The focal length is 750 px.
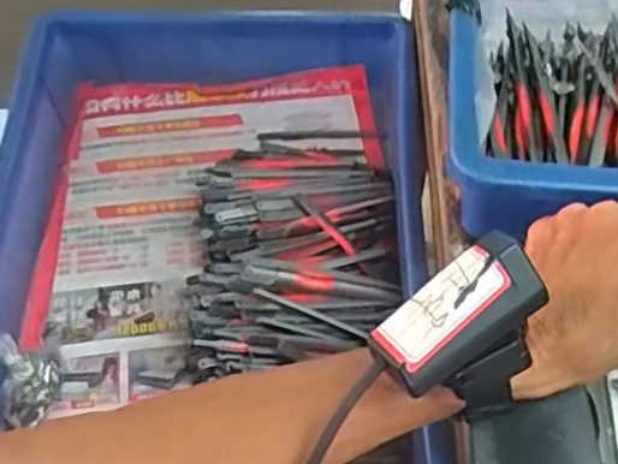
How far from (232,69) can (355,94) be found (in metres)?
0.100

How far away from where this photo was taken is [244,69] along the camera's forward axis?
0.607m

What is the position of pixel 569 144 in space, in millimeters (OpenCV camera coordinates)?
(142, -48, 397)

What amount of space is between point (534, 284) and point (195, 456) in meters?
0.147

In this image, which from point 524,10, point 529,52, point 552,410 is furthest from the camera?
point 524,10

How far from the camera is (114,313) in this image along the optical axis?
0.516 meters

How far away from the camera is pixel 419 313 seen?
11.23 inches

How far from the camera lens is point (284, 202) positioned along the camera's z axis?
512 mm

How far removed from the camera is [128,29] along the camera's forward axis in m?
0.565

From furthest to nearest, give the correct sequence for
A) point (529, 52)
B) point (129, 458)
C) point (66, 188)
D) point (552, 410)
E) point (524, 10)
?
point (66, 188) > point (524, 10) > point (529, 52) > point (552, 410) > point (129, 458)

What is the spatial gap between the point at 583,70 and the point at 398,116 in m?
0.184

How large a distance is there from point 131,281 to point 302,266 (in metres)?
0.129

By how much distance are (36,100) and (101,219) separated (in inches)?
3.59

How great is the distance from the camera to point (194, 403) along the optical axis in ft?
0.985

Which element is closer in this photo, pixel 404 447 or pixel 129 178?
pixel 404 447

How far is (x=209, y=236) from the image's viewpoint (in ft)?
1.694

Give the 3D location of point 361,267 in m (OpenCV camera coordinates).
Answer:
(0.035, 0.023, 0.489)

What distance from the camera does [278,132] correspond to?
0.597m

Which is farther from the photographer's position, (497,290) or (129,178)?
(129,178)

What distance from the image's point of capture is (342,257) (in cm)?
49.3

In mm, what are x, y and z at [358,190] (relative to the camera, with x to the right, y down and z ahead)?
(36, -29, 535)

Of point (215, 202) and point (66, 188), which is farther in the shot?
point (66, 188)

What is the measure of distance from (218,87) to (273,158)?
0.301ft
